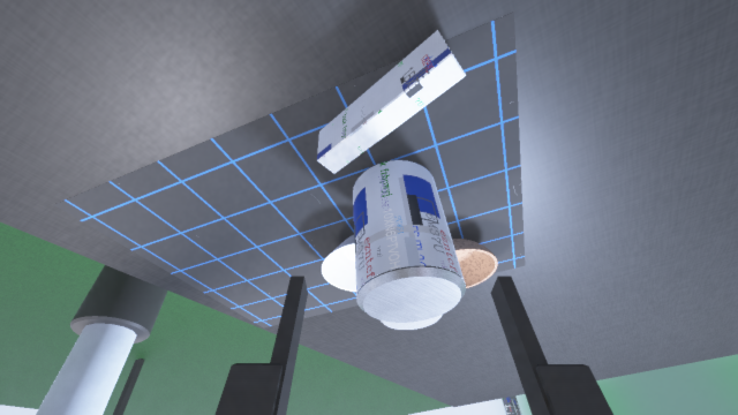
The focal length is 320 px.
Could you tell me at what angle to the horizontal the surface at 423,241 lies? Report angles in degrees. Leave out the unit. 90
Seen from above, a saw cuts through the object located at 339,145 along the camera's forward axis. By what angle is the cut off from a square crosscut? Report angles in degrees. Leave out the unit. 41
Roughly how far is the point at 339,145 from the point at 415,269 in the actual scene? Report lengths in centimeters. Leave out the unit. 9.1
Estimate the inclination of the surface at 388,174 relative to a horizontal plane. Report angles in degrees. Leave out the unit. 90
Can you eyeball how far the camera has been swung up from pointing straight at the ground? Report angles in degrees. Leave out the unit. 47
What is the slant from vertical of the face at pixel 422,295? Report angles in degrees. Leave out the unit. 90
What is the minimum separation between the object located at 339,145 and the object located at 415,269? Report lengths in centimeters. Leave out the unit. 3.4
